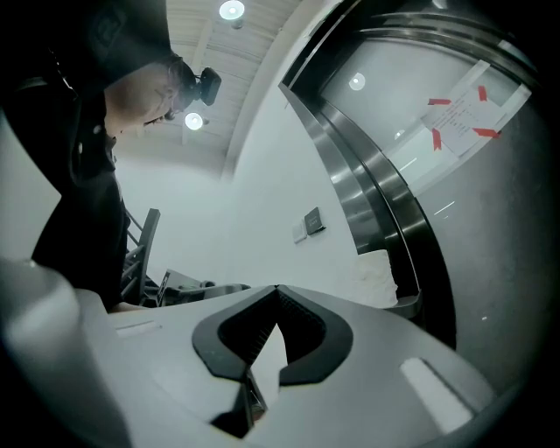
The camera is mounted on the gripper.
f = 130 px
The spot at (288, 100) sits 34.7 in from the camera.
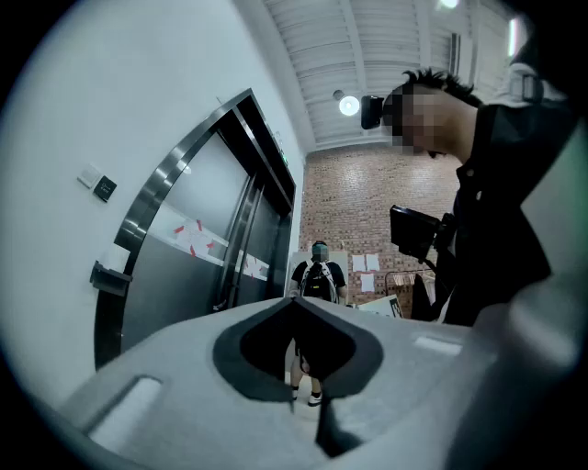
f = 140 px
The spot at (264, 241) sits 78.6 in from the camera.
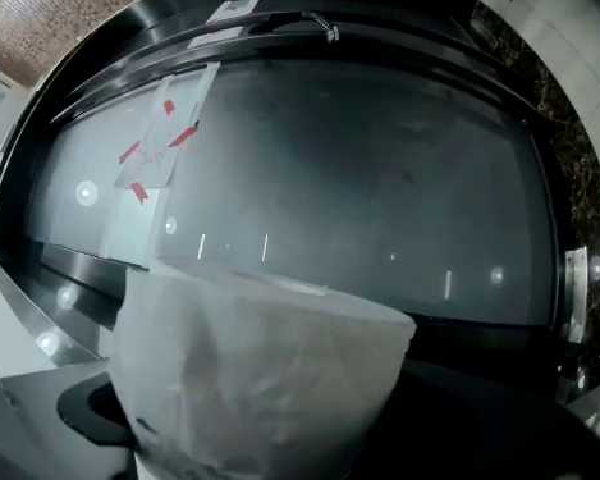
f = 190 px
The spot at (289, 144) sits 16.7 in from the camera.
